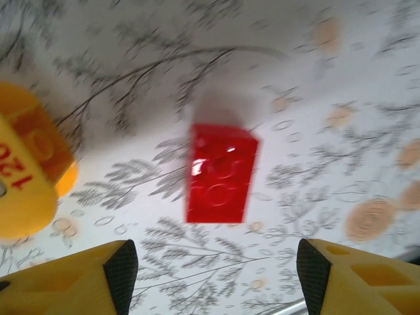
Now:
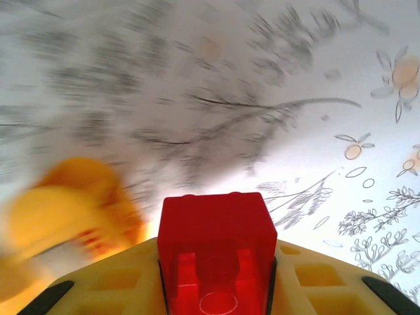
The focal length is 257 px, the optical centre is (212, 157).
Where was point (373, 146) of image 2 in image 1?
[298, 100]
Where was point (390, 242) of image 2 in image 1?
[314, 198]
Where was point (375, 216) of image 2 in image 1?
[300, 171]
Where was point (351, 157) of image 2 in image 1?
[277, 110]
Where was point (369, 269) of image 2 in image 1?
[295, 225]
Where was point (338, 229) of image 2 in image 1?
[266, 182]
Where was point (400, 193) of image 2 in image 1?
[322, 150]
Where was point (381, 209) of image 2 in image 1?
[306, 164]
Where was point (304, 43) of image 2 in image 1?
out of view
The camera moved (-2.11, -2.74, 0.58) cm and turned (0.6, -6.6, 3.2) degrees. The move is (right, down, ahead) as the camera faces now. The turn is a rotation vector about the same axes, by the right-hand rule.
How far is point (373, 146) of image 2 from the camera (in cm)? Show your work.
Match in image 1: (298, 100)
Lens distortion: small
Without the rotation = (298, 100) rotated by (-0.6, 6.6, -3.2) degrees = (329, 94)
Parallax in y = 94 − 146 = -52 px
Pixels from centre = 94 − 157 = -63 px
Depth = (focal length × move down − pixels from centre × move ahead) ÷ parallax = (257 × (-2.74) − (-63) × 0.58) ÷ (-52) = (-704.18 − (-36.54)) ÷ (-52) = -667.64 ÷ (-52) = 12.8 cm
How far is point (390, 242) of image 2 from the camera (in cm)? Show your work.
Match in image 1: (314, 198)
Lens distortion: small
Without the rotation = (314, 198) rotated by (-0.6, 6.6, -3.2) degrees = (353, 196)
Parallax in y = 196 − 242 = -46 px
Pixels from centre = 196 − 157 = 39 px
Depth = (focal length × move down − pixels from centre × move ahead) ÷ parallax = (257 × (-2.74) − 39 × 0.58) ÷ (-46) = (-704.18 − 22.62) ÷ (-46) = -726.8 ÷ (-46) = 15.8 cm
